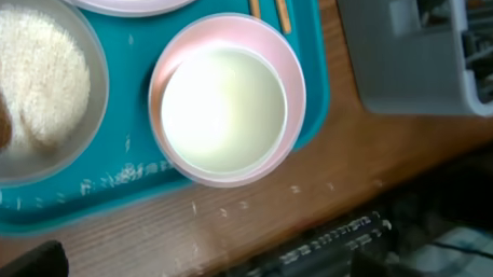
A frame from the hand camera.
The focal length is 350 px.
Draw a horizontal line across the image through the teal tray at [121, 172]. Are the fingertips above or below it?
below
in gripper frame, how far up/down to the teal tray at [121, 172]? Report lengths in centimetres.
down 7.4 cm
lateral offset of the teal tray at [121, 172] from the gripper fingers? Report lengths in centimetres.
left 6.9 cm
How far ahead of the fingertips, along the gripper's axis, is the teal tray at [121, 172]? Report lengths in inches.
~6.4 in
